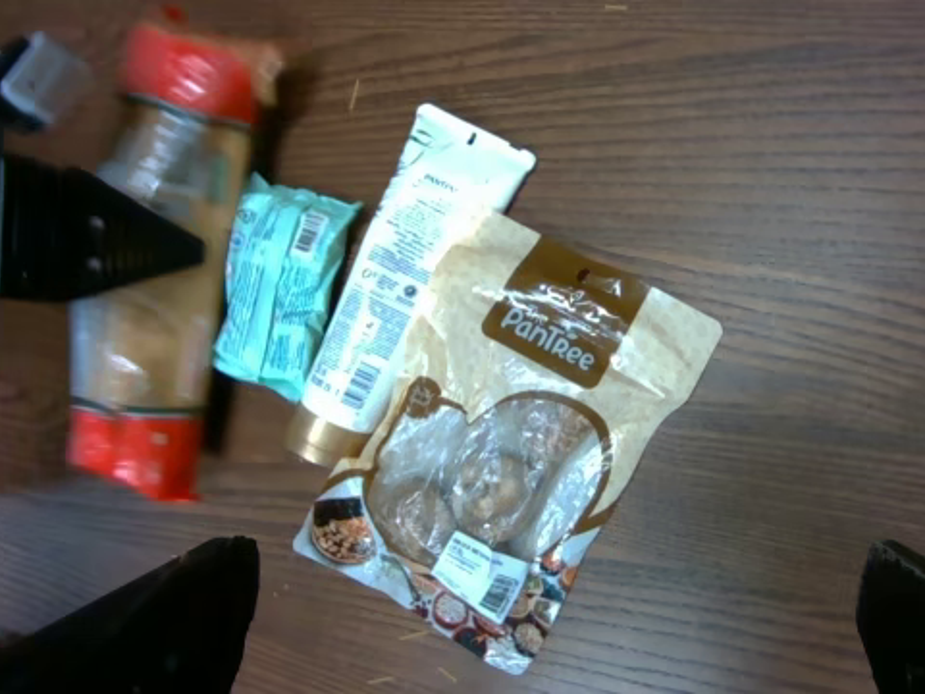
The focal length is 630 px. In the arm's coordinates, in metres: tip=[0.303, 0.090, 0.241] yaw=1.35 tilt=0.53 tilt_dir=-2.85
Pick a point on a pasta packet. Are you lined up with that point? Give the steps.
Pasta packet: at (555, 355)
Going straight down, the gripper lands at: (682, 422)
Offset right in the picture ~ -0.063 m
Offset up in the picture ~ 0.036 m
Picture right, in the arm's axes = (cos(yaw), sin(yaw)) = (cos(1.35), sin(1.35)) = (0.219, 0.976)
Picture up, in the arm's axes = (-sin(yaw), cos(yaw)) = (-0.976, 0.219)
Move = offset right * picture right + offset up * picture up = -0.063 * (0.219, 0.976) + 0.036 * (-0.976, 0.219) = (-0.049, -0.054) m
Target = tip + move = (0.303, 0.090) + (-0.049, -0.054) = (0.254, 0.036) m
Length of the move = sqrt((-0.049)**2 + (-0.054)**2) = 0.073 m
Lined up (within 0.02 m)? 0.073 >= 0.02, so no
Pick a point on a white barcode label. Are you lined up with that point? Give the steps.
White barcode label: at (484, 575)
Going straight down, the gripper lands at: (682, 422)
Offset right in the picture ~ -0.103 m
Offset up in the picture ~ -0.084 m
Picture right, in the arm's axes = (cos(yaw), sin(yaw)) = (cos(1.35), sin(1.35)) = (0.219, 0.976)
Picture up, in the arm's axes = (-sin(yaw), cos(yaw)) = (-0.976, 0.219)
Move = offset right * picture right + offset up * picture up = -0.103 * (0.219, 0.976) + (-0.084) * (-0.976, 0.219) = (0.059, -0.119) m
Target = tip + move = (0.303, 0.090) + (0.059, -0.119) = (0.362, -0.029) m
Length of the move = sqrt(0.059**2 + (-0.119)**2) = 0.133 m
Lined up (within 0.02 m)? 0.133 >= 0.02, so no
